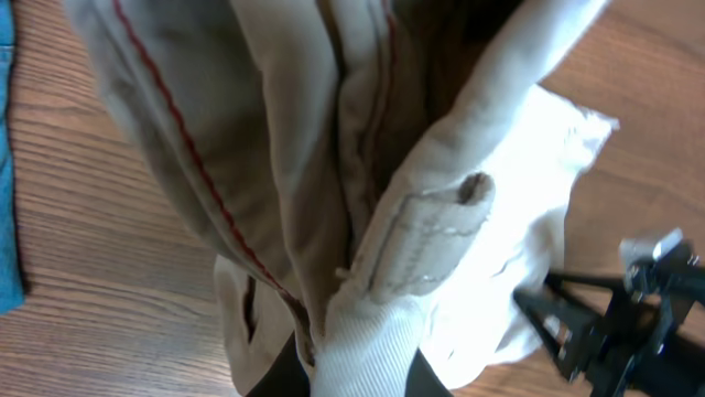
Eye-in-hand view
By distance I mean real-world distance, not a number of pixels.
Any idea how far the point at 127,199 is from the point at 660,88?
21.5 inches.
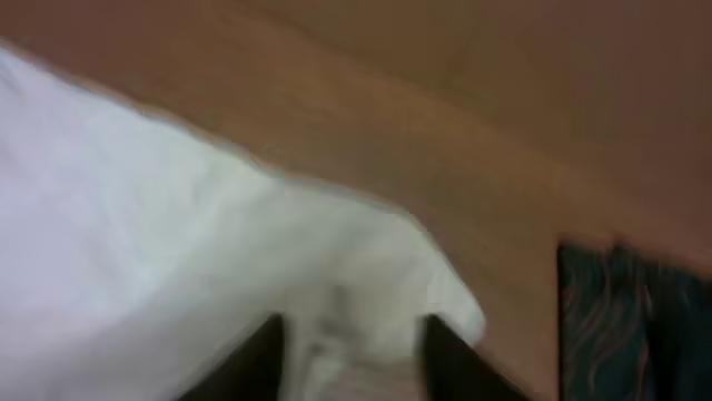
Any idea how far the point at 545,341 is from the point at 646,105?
8.7 inches.
